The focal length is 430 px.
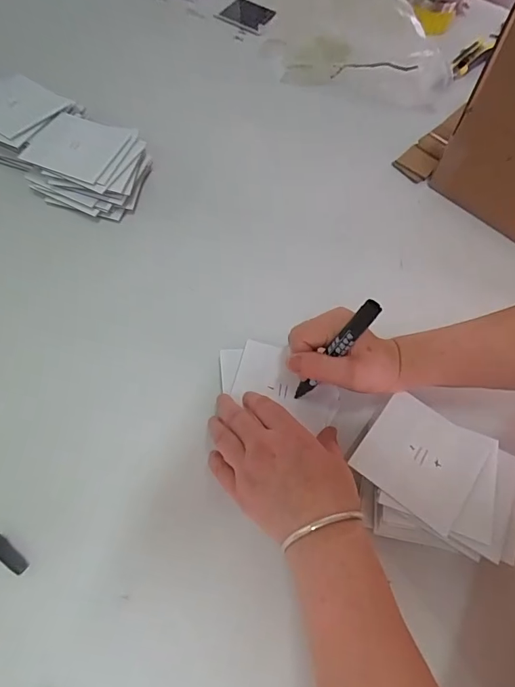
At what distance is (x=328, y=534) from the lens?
27.2cm

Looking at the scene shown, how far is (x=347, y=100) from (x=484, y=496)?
605 mm

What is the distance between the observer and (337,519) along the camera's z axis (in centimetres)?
27.9

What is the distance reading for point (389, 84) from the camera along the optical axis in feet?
2.166

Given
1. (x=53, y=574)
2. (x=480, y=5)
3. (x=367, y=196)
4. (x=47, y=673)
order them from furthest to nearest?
(x=480, y=5) > (x=367, y=196) > (x=53, y=574) > (x=47, y=673)

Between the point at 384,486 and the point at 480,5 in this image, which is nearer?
the point at 384,486

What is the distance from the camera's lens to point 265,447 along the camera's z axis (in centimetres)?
31.7

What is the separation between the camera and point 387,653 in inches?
8.87

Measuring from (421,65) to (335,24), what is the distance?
13.7 centimetres

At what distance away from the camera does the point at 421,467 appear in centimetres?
35.5

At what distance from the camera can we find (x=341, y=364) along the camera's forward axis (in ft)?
1.135

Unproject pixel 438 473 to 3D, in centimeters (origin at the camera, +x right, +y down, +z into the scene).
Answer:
(14.8, 10.6, 35.4)

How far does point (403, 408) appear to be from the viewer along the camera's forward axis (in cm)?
38.2

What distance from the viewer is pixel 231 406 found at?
1.188 ft

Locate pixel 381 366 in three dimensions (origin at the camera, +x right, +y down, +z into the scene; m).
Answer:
(0.102, 0.019, 0.357)

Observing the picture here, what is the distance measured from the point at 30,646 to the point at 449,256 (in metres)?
0.576

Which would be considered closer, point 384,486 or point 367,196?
point 384,486

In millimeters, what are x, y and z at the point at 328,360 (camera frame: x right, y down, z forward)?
(58, 13, 349)

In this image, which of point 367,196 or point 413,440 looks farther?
point 367,196

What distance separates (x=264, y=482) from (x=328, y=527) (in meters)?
0.056

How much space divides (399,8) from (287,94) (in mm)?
185

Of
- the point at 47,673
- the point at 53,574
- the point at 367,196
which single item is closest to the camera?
the point at 47,673

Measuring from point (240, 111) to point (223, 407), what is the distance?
1.933ft
